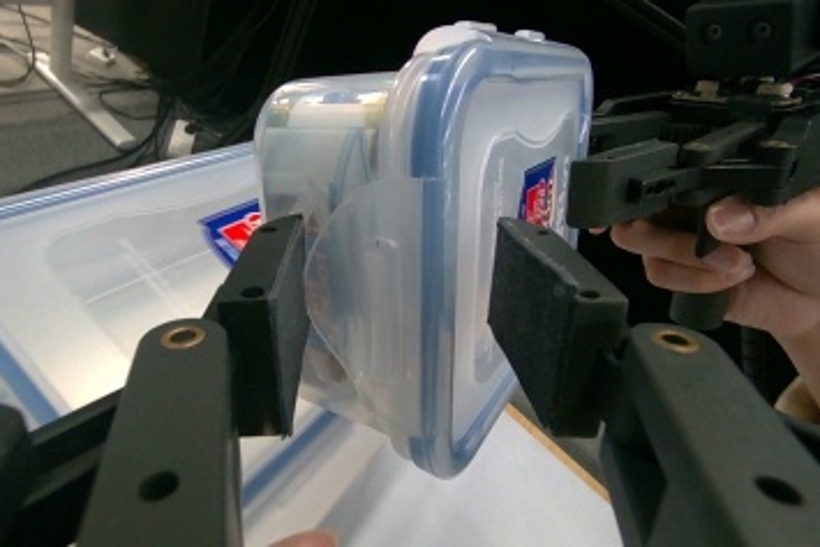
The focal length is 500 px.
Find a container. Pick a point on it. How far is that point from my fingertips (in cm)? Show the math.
Where the fingertips would meet: at (389, 248), depth: about 10.8 cm
Container: at (410, 153), depth: about 10.0 cm
Forward = object depth - fingertip depth = 10.0 - 10.8 = -0.8 cm
Right of the fingertips: about 0.4 cm
Down from the fingertips: about -1.9 cm
Total distance = sqrt(forward^2 + right^2 + down^2) = sqrt((-0.8)^2 + 0.4^2 + (-1.9)^2) = 2.1 cm
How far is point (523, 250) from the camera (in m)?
0.098
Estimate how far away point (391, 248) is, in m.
0.107
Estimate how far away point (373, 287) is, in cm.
11.6
